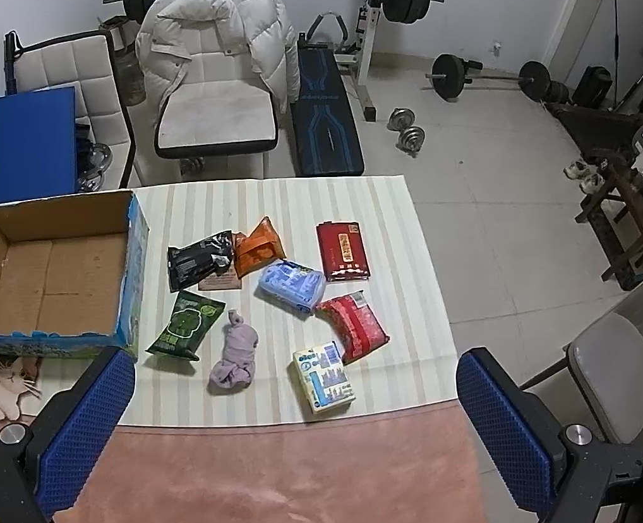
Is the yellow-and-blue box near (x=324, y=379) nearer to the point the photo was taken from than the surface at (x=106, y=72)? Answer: Yes
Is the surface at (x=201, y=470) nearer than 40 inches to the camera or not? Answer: Yes
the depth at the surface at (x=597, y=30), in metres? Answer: 1.937
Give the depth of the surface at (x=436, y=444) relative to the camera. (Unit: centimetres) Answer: 51.9
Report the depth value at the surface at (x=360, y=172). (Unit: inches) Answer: 64.4
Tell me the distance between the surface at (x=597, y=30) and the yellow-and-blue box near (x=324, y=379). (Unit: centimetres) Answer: 309.5
